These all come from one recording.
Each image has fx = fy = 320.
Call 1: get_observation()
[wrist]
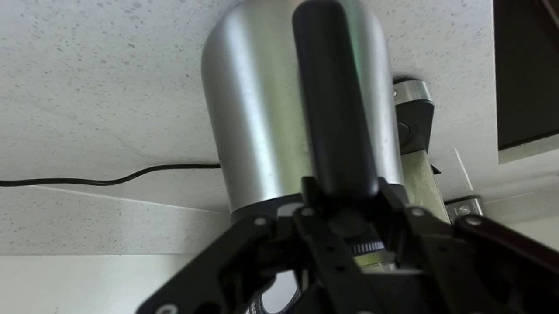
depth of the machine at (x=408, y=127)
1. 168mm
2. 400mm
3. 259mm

2. 400mm

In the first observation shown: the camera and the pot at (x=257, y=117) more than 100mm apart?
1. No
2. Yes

2. Yes

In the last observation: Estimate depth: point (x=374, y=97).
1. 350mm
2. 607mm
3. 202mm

3. 202mm

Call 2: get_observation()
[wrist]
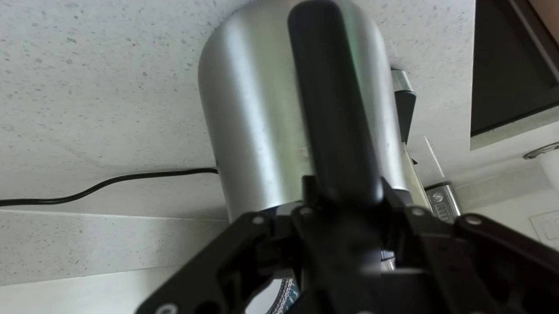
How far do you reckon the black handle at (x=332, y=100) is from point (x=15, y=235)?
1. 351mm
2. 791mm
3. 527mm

3. 527mm

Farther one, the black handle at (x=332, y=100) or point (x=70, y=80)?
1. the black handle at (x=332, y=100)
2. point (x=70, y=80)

2. point (x=70, y=80)

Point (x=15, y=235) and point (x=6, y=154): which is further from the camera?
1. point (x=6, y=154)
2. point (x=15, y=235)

2. point (x=15, y=235)

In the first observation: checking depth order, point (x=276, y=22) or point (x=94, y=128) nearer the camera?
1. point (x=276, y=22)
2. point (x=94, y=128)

1. point (x=276, y=22)

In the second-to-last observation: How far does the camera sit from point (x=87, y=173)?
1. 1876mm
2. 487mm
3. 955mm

2. 487mm

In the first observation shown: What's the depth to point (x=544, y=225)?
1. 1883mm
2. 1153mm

2. 1153mm

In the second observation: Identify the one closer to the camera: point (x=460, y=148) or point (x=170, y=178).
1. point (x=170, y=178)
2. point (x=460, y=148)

1. point (x=170, y=178)

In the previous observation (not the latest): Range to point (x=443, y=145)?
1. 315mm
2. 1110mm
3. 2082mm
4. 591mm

4. 591mm

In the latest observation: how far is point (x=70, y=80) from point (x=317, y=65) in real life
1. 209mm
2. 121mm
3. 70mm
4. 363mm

1. 209mm

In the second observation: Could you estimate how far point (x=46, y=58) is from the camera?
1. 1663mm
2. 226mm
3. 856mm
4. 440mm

2. 226mm

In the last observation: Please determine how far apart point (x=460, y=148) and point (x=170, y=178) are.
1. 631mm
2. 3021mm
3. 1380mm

1. 631mm

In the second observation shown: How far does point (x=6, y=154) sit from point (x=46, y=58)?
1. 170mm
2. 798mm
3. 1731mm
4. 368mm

1. 170mm

